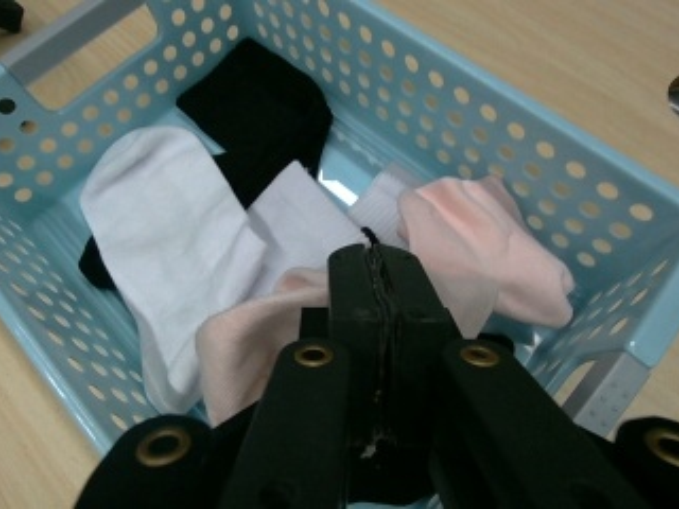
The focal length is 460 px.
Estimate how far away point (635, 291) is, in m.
0.179
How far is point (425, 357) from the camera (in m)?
0.078
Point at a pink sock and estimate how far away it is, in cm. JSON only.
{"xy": [482, 238], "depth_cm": 21.4}
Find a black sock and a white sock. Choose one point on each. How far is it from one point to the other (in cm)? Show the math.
Black sock: pixel (264, 111), depth: about 29.3 cm
White sock: pixel (164, 230), depth: about 25.8 cm
Difference across the image: about 9.3 cm
Depth difference = 29.3 - 25.8 = 3.5 cm
Distance = sqrt(difference across the image^2 + depth difference^2) = sqrt(9.3^2 + 3.5^2) = 9.9 cm
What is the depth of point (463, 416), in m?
0.064
